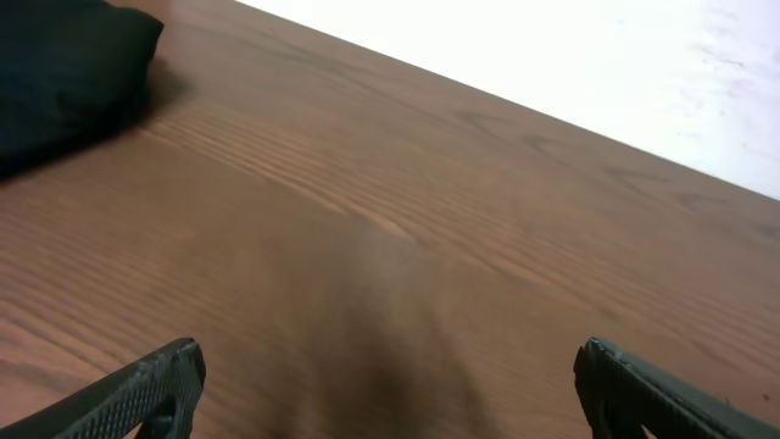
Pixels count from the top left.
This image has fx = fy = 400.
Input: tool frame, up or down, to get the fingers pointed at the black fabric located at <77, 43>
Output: Up
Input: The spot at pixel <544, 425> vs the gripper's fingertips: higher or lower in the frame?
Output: Lower
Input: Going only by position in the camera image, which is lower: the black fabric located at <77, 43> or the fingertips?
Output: The fingertips
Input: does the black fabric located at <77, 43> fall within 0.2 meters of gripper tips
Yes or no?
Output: No
